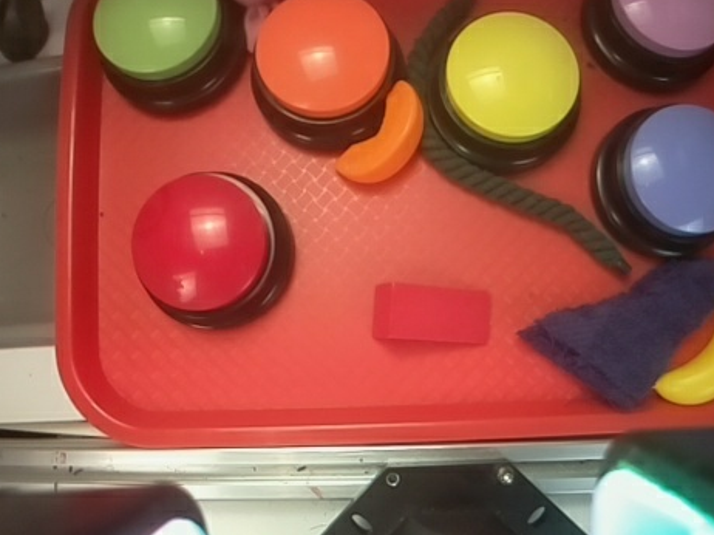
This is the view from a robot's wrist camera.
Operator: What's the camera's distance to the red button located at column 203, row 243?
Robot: 25.4 cm or so.
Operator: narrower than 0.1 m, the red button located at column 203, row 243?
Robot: Yes
